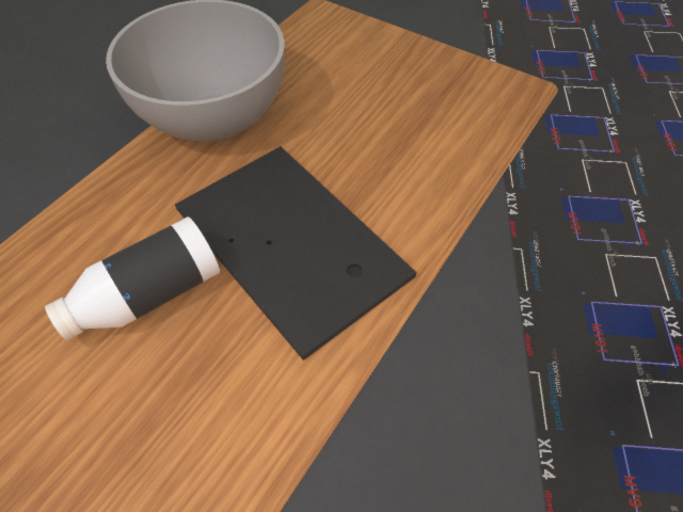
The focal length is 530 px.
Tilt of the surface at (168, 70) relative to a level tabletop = 55°
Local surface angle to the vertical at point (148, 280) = 44°
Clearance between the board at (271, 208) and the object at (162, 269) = 0.6 centimetres
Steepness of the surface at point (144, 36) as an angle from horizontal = 82°
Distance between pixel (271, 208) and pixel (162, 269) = 12.1 centimetres
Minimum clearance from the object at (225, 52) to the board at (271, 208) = 3.0 centimetres
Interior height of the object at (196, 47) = 8.0 centimetres
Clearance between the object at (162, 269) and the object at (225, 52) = 9.0 centimetres
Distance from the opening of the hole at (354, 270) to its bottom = 0.4 centimetres
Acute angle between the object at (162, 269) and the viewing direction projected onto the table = 54°
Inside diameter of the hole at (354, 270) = 1.4 centimetres
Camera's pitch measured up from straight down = 35°
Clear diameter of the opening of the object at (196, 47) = 15.4 centimetres
